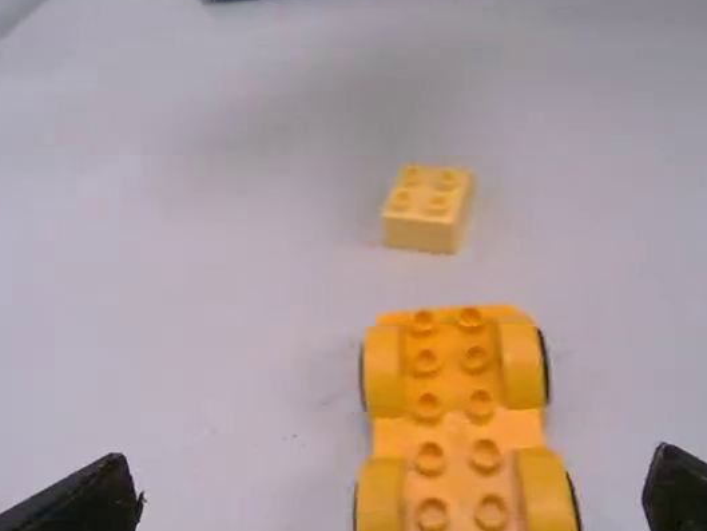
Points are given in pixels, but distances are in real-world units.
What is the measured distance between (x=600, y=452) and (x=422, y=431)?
2.36 inches

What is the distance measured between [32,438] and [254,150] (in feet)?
0.605

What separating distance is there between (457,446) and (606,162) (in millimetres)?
174

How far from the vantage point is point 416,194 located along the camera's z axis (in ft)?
0.760

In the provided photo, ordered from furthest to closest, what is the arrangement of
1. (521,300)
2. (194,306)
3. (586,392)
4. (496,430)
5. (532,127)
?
(532,127)
(194,306)
(521,300)
(586,392)
(496,430)

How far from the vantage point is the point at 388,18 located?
40.2cm

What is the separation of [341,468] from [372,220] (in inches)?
4.80

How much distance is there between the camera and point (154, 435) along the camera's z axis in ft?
0.647

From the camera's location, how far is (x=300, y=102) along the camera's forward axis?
1.119ft

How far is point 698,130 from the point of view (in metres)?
0.255

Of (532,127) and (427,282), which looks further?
(532,127)

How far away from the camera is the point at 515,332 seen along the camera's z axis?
16.1cm

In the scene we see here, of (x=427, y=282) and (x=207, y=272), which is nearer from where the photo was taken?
(x=427, y=282)

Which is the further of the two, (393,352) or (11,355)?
(11,355)

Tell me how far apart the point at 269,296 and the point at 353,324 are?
0.043m

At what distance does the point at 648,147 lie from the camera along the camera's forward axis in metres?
0.253

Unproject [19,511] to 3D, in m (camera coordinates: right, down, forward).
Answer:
(-0.045, 0.034, 0.072)

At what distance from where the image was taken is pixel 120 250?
27.4 centimetres

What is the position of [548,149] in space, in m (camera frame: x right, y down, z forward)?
(0.101, -0.060, 0.266)

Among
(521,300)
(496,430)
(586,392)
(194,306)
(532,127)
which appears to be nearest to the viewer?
(496,430)

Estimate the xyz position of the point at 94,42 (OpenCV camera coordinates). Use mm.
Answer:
(-224, -193, 472)

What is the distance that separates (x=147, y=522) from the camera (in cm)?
17.6

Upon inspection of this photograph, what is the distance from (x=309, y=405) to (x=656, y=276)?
0.481 ft
